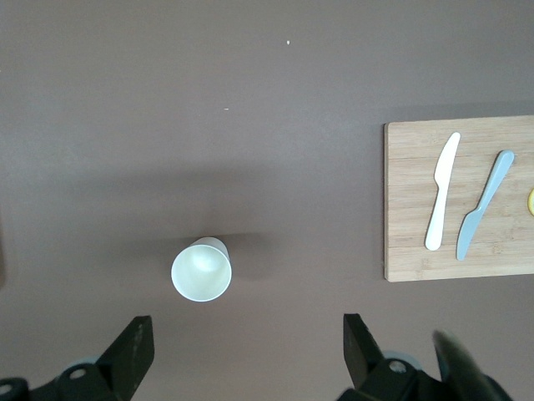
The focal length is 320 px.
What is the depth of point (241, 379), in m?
0.518
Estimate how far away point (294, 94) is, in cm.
46.0
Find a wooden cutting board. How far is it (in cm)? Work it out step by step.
Pixel: (501, 250)
Edge pixels: (459, 119), (459, 276)
Size in pixels = 276 - 119 = 157 px
Actual size ≈ 23.6 cm
Depth = focal length · actual size / size in pixels = 320 · 23.6 / 157 = 48.1 cm
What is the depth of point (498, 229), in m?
0.482
